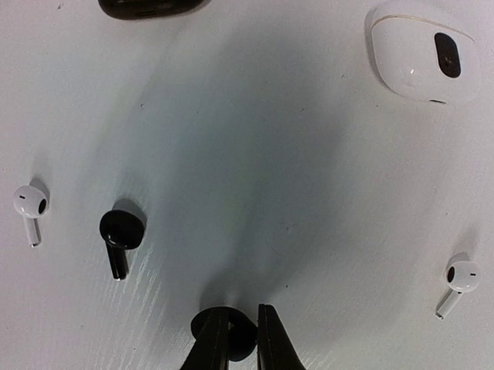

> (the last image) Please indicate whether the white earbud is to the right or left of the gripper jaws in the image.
left
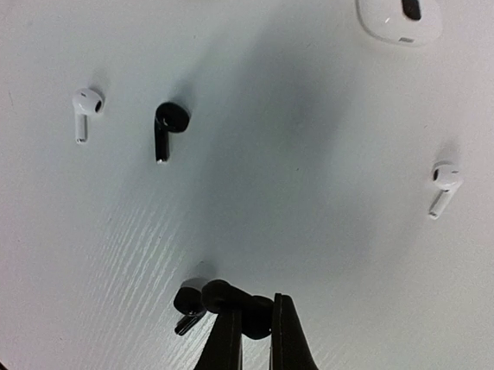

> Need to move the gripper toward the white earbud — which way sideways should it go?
right
